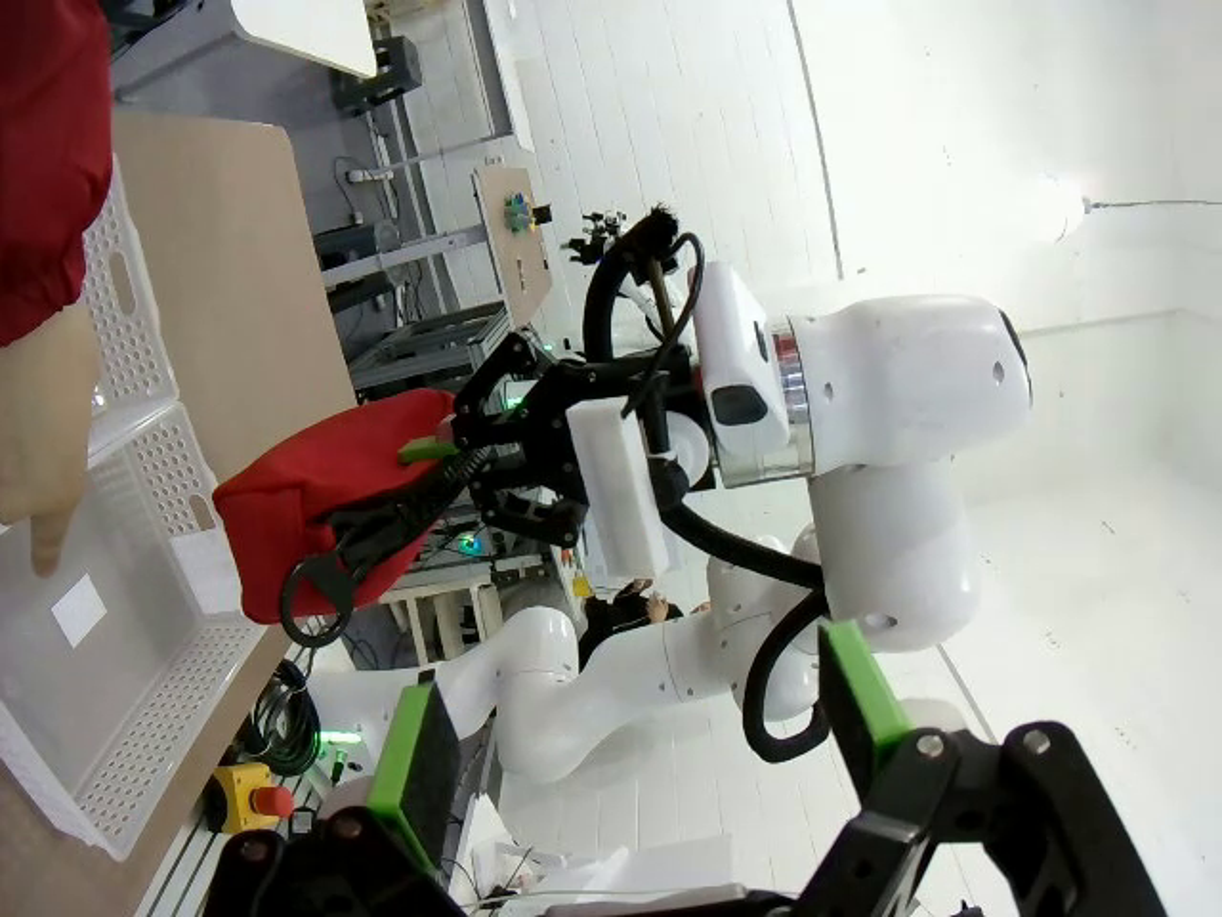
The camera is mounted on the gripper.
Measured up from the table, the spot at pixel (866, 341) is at 55.1 cm.
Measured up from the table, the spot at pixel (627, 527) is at 42.5 cm.
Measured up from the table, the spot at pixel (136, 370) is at 4.5 cm.
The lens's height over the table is 45.1 cm.
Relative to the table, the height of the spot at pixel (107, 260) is 4.8 cm.
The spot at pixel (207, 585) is 2.2 cm above the table.
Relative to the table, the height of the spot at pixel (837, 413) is 53.0 cm.
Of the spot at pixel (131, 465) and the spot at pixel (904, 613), the spot at pixel (131, 465) is lower.
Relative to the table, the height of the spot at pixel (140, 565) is 0.0 cm.
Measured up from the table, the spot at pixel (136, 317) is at 6.1 cm.
